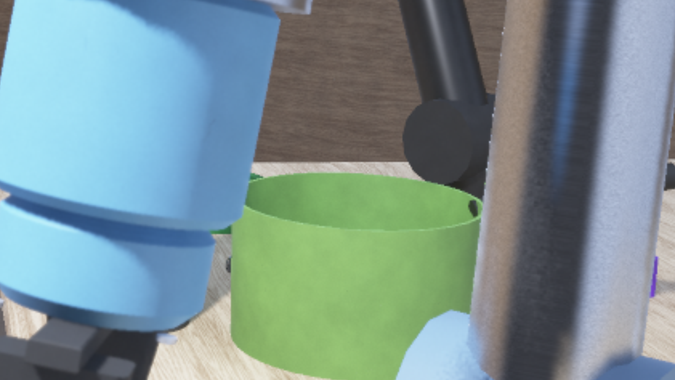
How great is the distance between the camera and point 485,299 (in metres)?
0.61

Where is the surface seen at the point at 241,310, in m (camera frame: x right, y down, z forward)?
(-0.075, 0.093, 1.021)

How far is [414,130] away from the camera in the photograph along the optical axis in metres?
1.41

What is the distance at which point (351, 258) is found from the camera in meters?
0.96

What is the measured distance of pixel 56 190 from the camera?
0.30 meters

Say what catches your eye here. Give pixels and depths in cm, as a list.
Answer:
- pot (350, 276): 95.9 cm

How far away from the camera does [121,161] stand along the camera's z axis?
0.29 meters

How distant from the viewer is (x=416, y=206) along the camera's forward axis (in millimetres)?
1132

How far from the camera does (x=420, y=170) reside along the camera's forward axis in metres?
1.41

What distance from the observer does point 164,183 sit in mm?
298
